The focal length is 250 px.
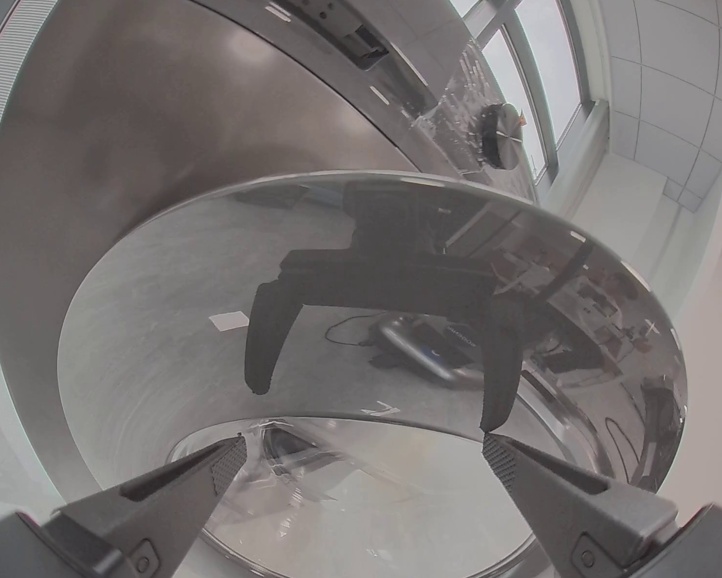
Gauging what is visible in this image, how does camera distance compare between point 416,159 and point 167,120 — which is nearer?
point 167,120

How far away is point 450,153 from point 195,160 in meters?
0.171

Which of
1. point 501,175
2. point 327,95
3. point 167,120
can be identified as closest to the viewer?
point 167,120

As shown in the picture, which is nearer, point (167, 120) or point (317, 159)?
point (167, 120)

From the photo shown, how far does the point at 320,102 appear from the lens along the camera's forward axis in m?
0.122

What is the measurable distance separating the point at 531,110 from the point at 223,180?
2.028m

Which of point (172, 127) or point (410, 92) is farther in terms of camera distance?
point (410, 92)

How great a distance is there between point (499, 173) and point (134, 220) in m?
0.289

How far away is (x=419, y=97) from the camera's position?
14.1 centimetres

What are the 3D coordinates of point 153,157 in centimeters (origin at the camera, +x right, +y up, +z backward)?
(-10.1, 6.7, -9.5)

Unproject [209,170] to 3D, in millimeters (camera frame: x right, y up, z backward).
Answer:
(-78, 63, -114)

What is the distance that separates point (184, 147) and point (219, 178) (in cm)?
2.4

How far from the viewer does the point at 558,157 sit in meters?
1.643

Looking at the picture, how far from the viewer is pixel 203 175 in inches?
4.49

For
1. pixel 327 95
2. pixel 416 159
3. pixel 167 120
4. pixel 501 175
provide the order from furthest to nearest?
pixel 501 175 → pixel 416 159 → pixel 327 95 → pixel 167 120

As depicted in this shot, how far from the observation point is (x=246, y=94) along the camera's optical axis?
0.337ft

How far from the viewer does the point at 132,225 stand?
0.105m

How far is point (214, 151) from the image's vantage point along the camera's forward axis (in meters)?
0.111

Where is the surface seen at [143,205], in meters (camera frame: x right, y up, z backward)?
(-0.112, 0.046, -0.104)

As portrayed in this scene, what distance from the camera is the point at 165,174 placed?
10.3cm

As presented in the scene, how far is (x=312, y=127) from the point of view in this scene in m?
0.129

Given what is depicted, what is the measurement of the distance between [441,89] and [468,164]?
0.222ft

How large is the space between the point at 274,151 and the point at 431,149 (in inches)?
4.35
